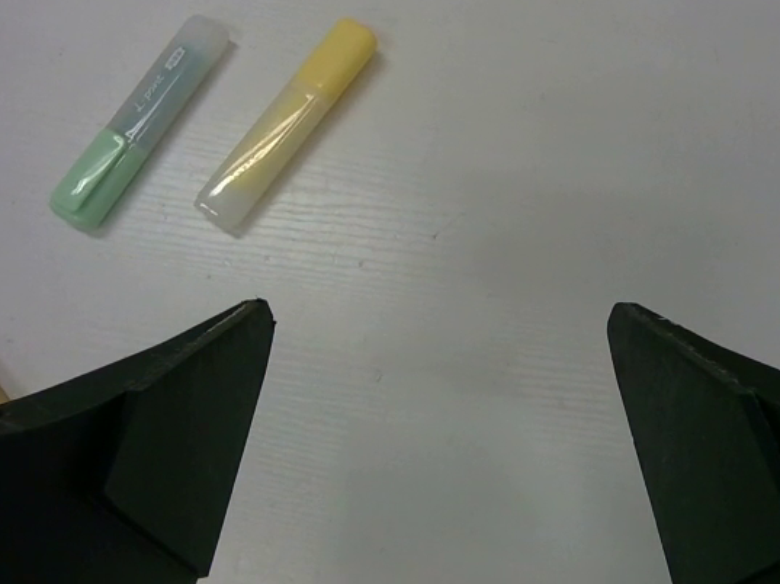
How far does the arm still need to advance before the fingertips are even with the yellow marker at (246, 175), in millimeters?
108 millimeters.
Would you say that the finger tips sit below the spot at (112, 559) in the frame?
No.
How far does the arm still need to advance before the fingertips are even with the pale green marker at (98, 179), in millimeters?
103 millimeters.
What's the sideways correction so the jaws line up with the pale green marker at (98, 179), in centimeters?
Left 15.3 centimeters.
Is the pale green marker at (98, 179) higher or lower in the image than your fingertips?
Higher.
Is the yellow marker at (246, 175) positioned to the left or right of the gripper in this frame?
Left.
